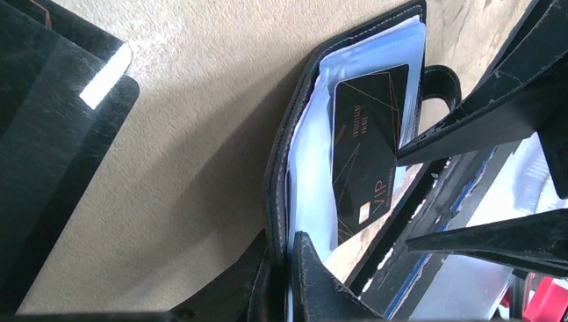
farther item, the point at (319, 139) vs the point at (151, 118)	the point at (319, 139)
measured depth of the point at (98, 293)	12.5 cm
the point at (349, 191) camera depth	17.7 cm
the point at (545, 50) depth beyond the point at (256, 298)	5.8 cm
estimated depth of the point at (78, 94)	7.9 cm
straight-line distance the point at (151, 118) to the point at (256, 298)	6.6 cm
